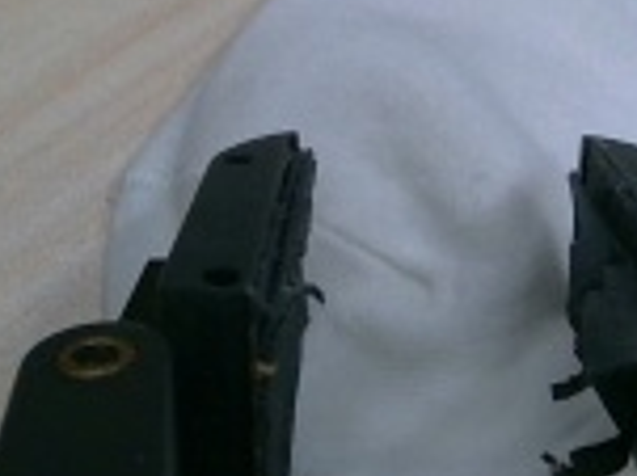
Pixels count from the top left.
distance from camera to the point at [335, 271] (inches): 3.9
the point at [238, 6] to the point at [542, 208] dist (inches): 2.3
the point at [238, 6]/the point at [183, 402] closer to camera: point at [183, 402]
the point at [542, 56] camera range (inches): 5.0
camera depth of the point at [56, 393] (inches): 2.6
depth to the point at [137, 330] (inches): 2.7
